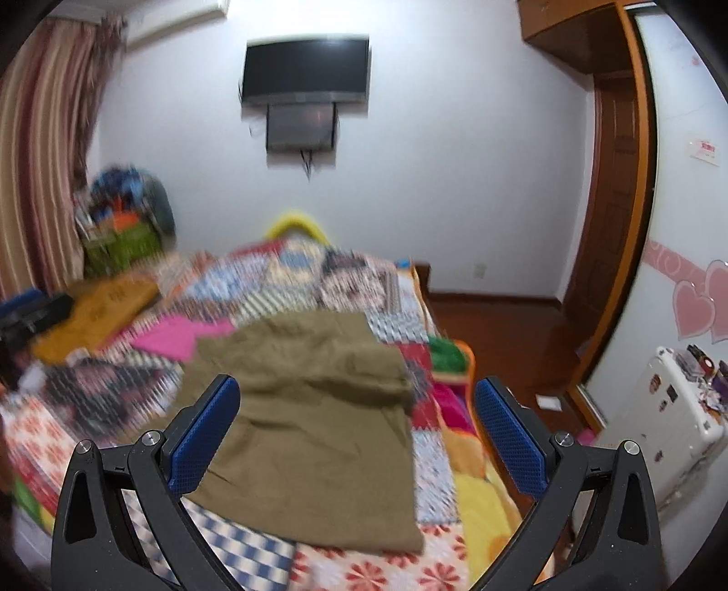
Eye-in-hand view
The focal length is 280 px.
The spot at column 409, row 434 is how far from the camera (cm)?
Approx. 36.5 cm
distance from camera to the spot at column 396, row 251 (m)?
Approx. 1.782 m
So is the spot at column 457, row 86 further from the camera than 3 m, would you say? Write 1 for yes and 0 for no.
0
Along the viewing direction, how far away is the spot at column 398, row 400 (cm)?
Approx. 39.8 cm
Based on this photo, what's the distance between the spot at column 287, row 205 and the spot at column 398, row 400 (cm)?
Approx. 149.9 cm
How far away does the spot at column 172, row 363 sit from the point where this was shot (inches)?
Approx. 18.9 in
